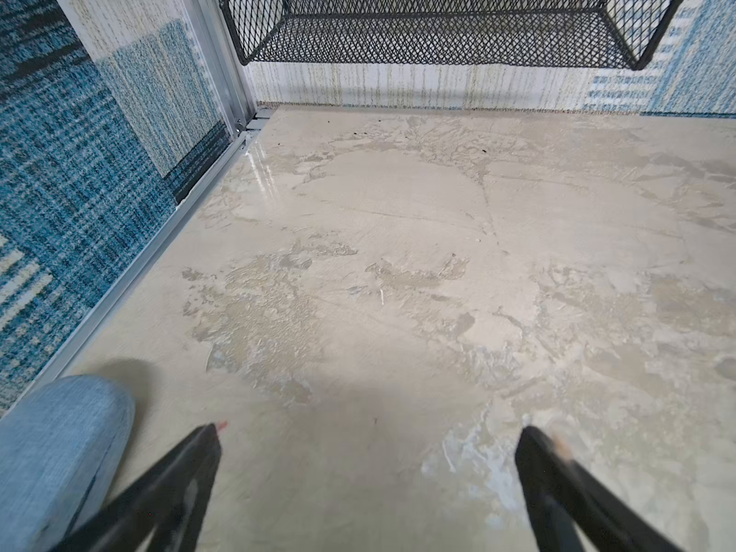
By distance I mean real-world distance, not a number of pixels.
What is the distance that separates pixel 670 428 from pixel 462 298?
0.12m

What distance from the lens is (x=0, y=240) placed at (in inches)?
8.41

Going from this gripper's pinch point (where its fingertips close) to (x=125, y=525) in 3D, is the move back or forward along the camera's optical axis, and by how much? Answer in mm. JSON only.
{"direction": "back", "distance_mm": 33}

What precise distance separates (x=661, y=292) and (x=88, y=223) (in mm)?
447

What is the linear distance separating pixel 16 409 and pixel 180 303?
91 millimetres

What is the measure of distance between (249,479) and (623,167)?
0.37 metres

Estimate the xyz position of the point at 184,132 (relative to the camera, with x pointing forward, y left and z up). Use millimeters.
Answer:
(364, 219, 159)

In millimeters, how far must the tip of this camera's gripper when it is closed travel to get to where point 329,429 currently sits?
79

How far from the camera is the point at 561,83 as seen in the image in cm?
35.1

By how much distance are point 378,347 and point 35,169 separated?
281mm

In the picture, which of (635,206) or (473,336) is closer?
(473,336)

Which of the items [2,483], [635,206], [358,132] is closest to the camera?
[2,483]

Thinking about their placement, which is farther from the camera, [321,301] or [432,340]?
[321,301]

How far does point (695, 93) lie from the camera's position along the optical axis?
33.6 cm

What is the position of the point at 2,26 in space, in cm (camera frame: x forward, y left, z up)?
(19.9, 24.3, 15.5)

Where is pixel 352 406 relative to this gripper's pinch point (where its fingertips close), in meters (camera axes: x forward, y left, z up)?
(0.077, 0.008, -0.019)

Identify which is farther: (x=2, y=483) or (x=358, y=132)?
(x=358, y=132)

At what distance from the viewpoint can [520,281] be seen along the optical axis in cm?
21.5

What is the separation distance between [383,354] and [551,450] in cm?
11.6

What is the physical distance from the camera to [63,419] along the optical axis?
14.4 cm

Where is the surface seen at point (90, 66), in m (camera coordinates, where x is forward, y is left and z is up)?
(0.254, 0.234, 0.165)

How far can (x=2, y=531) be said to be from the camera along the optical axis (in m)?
0.12

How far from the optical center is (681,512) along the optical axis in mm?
138

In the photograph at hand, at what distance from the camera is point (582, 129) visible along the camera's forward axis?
0.33 meters

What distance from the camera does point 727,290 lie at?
201mm

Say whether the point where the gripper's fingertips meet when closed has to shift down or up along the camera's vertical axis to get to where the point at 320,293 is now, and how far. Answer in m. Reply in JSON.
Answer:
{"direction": "up", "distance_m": 0.037}

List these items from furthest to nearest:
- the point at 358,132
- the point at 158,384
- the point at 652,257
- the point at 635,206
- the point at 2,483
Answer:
the point at 358,132 → the point at 635,206 → the point at 652,257 → the point at 158,384 → the point at 2,483
